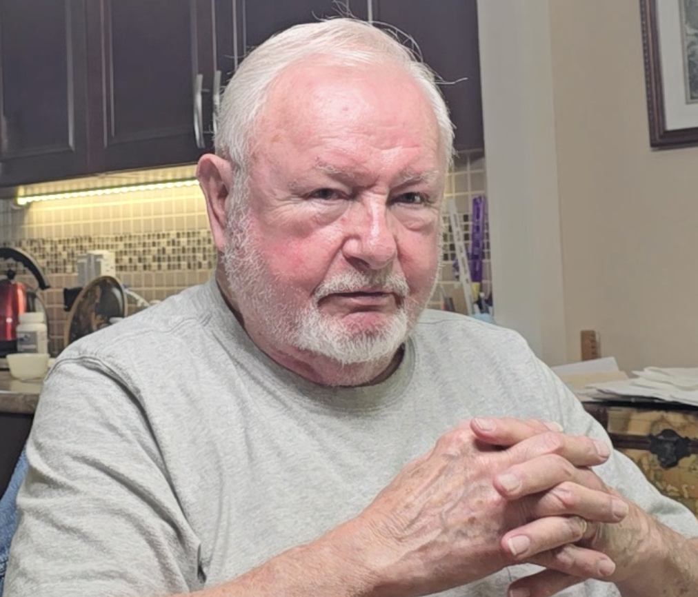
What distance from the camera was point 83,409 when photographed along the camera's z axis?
2.95 ft

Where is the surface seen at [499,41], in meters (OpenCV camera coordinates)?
(0.34, -0.58, 1.99)

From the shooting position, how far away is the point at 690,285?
6.37 ft

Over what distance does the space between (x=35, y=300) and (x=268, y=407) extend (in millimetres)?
2223

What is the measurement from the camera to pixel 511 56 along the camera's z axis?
77.9 inches

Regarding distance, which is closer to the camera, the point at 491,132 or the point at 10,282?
the point at 491,132

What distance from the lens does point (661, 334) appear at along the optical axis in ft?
6.48

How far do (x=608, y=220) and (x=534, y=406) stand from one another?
104cm

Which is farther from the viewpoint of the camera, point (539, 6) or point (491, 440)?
point (539, 6)

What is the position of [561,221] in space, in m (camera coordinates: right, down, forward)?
(0.50, -0.18, 2.09)

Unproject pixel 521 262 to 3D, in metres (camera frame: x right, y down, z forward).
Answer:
(0.39, -0.08, 2.02)

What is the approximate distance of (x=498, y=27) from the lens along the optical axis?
1.98m

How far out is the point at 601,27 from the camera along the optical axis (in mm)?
2035

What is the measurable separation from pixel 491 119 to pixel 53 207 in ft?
5.60

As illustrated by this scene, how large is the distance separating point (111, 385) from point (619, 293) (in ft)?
4.60

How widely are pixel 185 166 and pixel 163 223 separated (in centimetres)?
42

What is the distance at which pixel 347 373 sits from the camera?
3.33 feet

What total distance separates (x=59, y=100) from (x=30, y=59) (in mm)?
189

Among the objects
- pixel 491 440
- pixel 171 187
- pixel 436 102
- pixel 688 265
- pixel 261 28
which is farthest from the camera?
pixel 171 187

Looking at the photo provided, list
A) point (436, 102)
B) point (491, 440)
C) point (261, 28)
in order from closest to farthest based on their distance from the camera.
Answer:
1. point (491, 440)
2. point (436, 102)
3. point (261, 28)

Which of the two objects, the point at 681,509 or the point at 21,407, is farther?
the point at 21,407

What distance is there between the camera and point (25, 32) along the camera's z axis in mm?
2732

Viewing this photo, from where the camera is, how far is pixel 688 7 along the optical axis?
192cm
